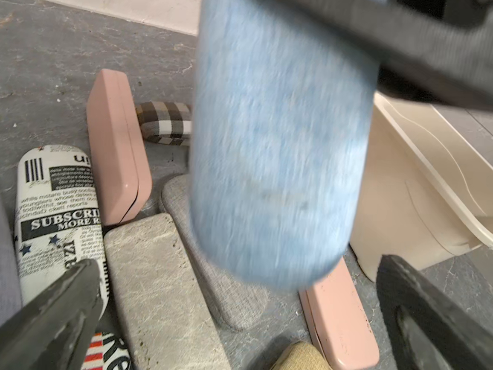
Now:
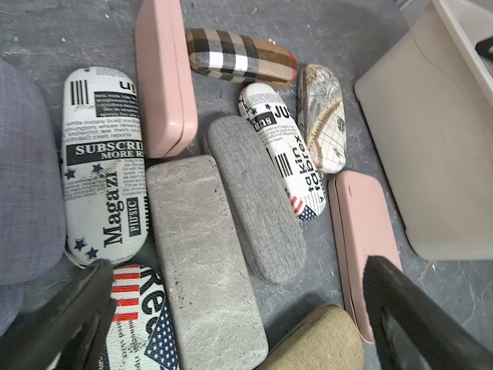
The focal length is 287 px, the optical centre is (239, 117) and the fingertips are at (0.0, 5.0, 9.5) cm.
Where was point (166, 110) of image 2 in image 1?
[120, 178]
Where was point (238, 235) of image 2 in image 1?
[200, 286]
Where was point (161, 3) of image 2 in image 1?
[111, 84]
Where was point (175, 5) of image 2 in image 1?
[124, 84]
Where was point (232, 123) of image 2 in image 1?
[185, 181]
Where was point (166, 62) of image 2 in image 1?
[118, 134]
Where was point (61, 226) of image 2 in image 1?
[16, 303]
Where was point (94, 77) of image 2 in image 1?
[49, 155]
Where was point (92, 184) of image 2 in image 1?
[49, 255]
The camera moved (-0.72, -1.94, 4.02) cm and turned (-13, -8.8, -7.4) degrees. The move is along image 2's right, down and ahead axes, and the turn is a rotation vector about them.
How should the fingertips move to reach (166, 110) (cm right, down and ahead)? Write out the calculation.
Same point in image 1: (120, 178)
Lens distortion: small, but non-square pixels can throw off triangulation
Depth ~ 23.8 cm
Right of the camera = (x - centre x) * depth / focal length = (166 - 239) * 23.8 / 287 = -6.1 cm
Down from the camera = (y - centre y) * depth / focal length = (110 - 117) * 23.8 / 287 = -0.6 cm
Offset = (right, down, depth) - fingertips = (-6.1, -0.6, 23.8) - (0.0, 5.0, 9.5) = (-6.1, -5.6, 14.3) cm
Is that point where the fingertips would close? no
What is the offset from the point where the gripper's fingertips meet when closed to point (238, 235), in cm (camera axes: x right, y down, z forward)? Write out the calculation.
Same point in image 1: (200, 286)
Lens distortion: small, but non-square pixels can throw off triangulation
Depth ~ 27.3 cm
Right of the camera ~ -0.1 cm
Down from the camera ~ 10.6 cm
Offset = (right, down, depth) - fingertips = (-0.1, 10.6, 27.3) - (0.0, 5.0, 9.5) = (-0.1, 5.6, 17.8) cm
Is that point where the fingertips would close? no
